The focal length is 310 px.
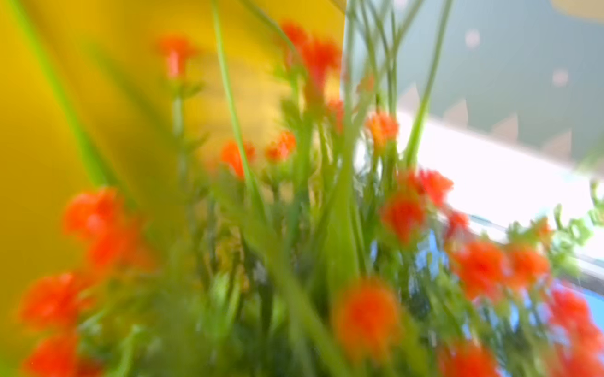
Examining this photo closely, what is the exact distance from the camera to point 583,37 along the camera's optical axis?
0.24 meters

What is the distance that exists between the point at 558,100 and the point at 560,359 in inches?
13.37

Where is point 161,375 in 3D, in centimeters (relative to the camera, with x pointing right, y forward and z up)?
(-2.7, 6.9, -3.5)

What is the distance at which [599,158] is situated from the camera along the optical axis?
0.982 ft

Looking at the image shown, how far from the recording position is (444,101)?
344 mm

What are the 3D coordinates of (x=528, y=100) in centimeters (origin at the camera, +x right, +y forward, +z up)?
(24.6, 29.8, 8.9)

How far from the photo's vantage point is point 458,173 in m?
0.40

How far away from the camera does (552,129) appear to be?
304 mm

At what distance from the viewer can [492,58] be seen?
11.40 inches

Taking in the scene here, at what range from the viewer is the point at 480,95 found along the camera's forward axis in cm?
31.9

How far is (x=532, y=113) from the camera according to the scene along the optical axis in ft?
1.00

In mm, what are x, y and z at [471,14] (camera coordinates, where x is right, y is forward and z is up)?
(167, 274, 160)

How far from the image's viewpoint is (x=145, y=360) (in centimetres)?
7.1
